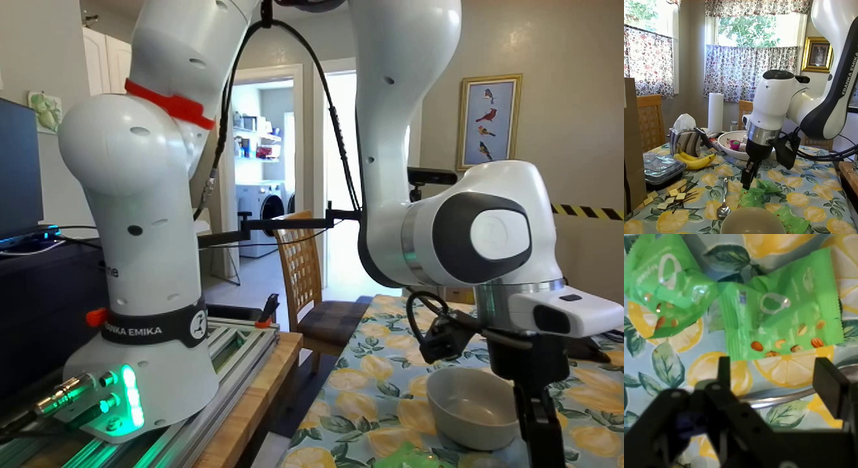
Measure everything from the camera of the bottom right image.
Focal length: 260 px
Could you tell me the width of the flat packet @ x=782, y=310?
9.0 cm

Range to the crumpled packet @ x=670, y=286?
19.1 cm

